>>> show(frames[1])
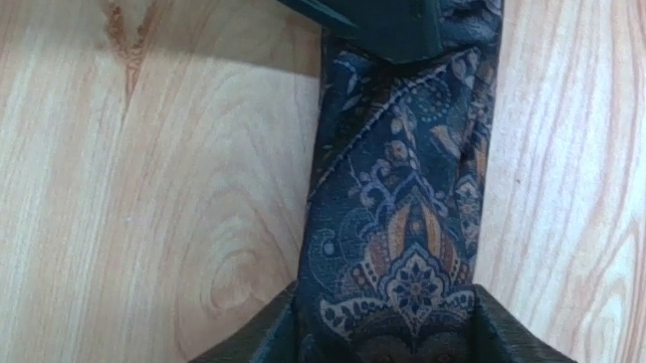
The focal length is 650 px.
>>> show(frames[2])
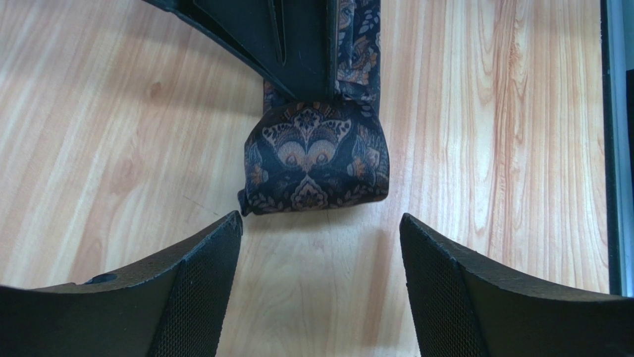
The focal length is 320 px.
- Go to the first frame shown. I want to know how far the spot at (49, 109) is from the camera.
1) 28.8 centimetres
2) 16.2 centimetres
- 2
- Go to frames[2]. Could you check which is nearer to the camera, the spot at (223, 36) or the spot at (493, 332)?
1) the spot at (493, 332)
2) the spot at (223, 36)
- 1
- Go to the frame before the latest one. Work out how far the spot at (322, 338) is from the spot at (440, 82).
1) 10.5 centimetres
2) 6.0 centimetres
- 2
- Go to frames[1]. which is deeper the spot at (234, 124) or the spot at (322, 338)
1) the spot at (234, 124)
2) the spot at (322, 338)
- 1
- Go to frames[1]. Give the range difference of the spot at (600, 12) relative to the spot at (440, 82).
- 2.2 centimetres
